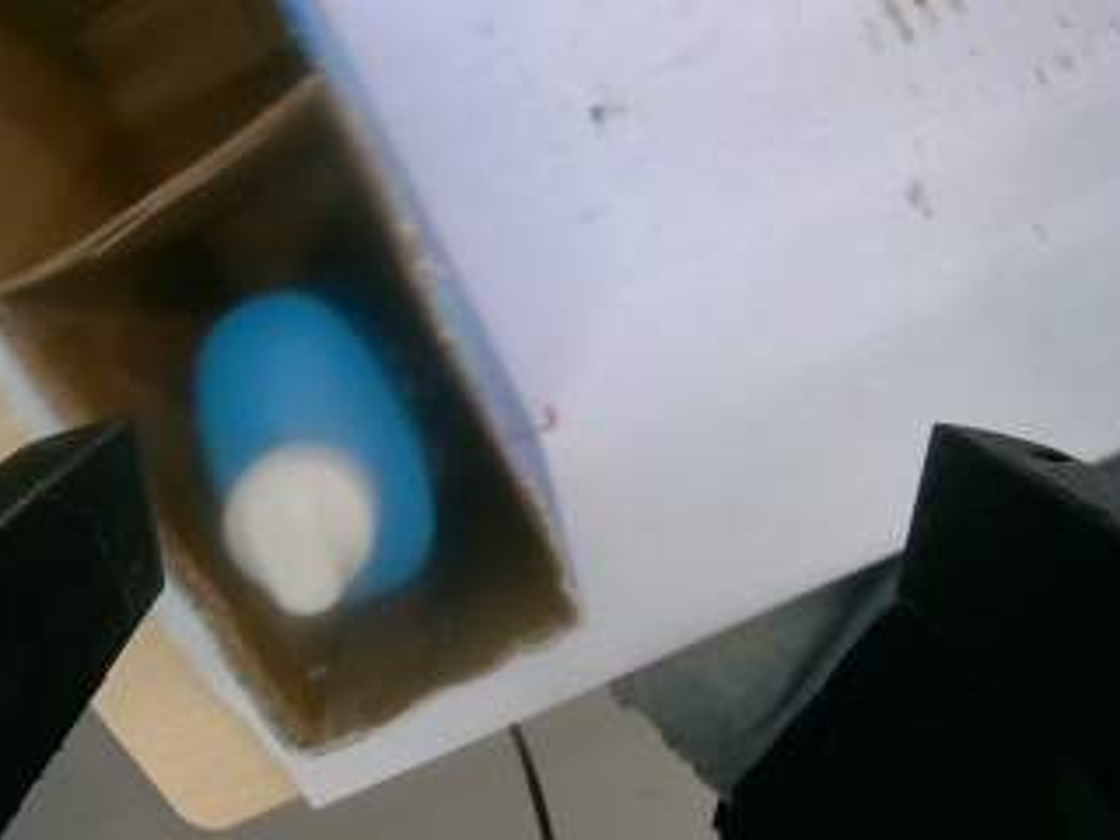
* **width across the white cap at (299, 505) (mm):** 31
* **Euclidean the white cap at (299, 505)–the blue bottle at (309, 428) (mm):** 29
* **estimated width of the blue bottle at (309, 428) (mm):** 54
